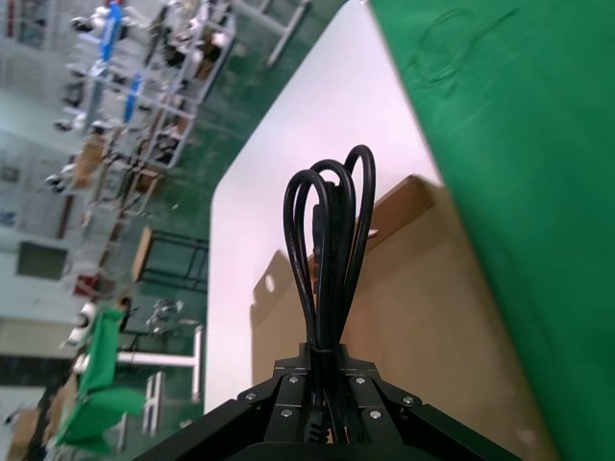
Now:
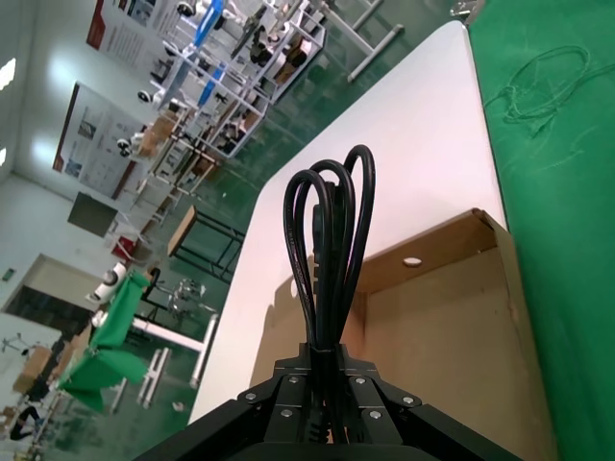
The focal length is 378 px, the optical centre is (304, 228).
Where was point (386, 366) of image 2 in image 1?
[370, 331]
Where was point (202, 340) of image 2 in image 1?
[192, 354]
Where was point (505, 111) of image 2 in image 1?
[418, 78]
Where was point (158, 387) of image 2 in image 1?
[160, 413]
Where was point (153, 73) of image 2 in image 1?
[65, 99]
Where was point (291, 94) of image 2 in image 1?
[216, 90]
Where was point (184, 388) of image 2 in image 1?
[187, 405]
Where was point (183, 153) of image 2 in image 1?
[121, 174]
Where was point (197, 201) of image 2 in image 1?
[149, 219]
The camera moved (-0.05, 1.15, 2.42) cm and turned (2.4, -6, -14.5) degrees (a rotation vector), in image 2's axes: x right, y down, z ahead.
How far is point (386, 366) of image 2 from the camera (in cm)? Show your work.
Match in image 1: (370, 331)
Lens distortion: small
Corrected for the turn = (370, 331) rotated by (-2.4, 6, 14.5) degrees = (381, 369)
Parallax in x = 381 - 386 = -5 px, too small to triangulate
Depth by eye: about 35.8 cm
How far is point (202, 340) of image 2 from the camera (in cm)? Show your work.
Match in image 1: (192, 354)
Lens distortion: small
Corrected for the turn = (192, 354) rotated by (-2.4, 6, 14.5) degrees = (203, 341)
Parallax in x = 203 - 202 = 1 px, too small to triangulate
Depth by eye: about 289.8 cm
